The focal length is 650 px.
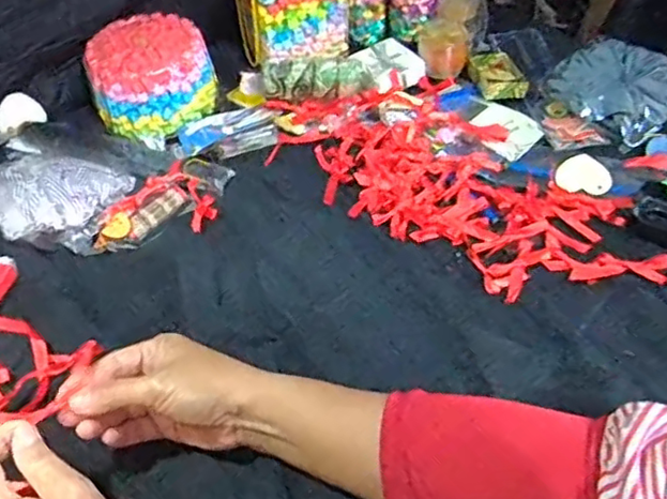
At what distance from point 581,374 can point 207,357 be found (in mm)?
275

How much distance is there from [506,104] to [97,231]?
44.3 centimetres

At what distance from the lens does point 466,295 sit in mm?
546

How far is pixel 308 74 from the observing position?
2.179 ft

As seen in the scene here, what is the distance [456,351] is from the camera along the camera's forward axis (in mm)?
508

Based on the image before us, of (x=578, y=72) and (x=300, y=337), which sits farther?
(x=578, y=72)

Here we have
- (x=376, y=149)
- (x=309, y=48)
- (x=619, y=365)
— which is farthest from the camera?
(x=309, y=48)

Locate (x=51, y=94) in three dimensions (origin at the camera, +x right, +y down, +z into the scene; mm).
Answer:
(-310, -170, 702)

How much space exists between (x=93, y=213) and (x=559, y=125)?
1.554ft

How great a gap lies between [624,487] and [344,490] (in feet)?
0.546

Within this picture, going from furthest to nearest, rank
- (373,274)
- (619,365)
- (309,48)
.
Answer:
(309,48) → (373,274) → (619,365)

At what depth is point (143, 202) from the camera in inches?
23.79

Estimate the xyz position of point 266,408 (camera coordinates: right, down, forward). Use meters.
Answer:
(-0.043, 0.101, 0.422)

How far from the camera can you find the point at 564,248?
571 mm

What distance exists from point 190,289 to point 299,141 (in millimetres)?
209

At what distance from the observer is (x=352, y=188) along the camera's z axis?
62.3cm

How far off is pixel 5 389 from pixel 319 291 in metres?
0.251

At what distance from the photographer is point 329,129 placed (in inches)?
27.06

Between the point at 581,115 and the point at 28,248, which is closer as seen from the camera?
the point at 28,248

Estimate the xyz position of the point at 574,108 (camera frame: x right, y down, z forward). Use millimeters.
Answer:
(252, -148, 681)

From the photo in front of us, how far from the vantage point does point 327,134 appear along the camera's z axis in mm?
686

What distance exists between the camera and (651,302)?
531 mm

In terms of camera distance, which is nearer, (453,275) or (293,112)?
(453,275)
